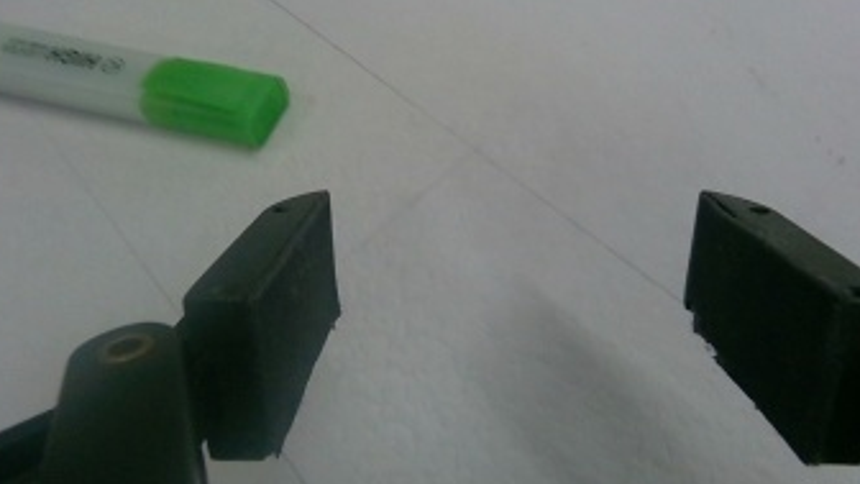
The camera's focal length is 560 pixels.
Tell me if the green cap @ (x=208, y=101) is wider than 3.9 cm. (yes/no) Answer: no
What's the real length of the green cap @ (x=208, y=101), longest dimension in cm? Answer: 4.3
